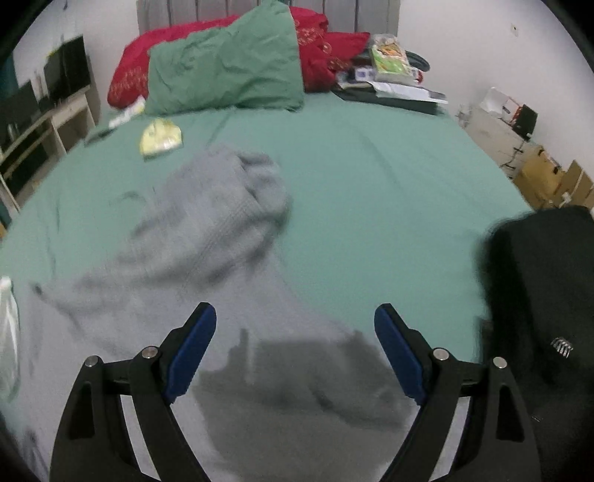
Input: How far do you reckon the yellow packet at (161, 136) is from the green pillow at (231, 62) in centimetres? No need to be exact.
Output: 25 centimetres
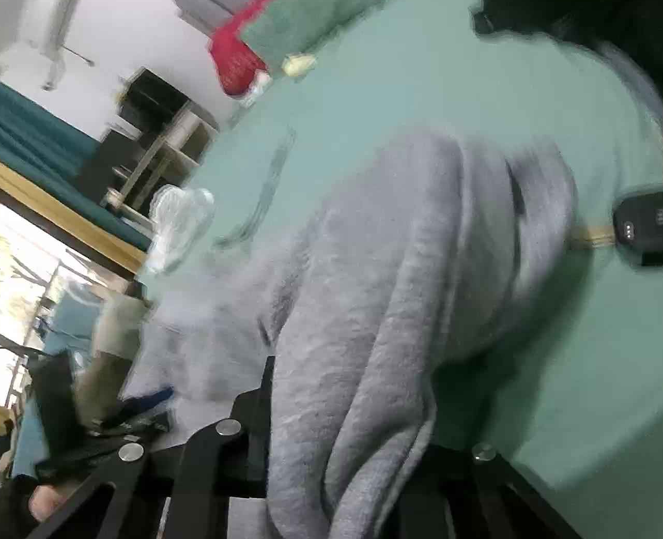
Input: How far do you reckon the surface at (563, 375) is from the surface at (373, 140) in centimetres? No need to be exact.
Output: 26 centimetres
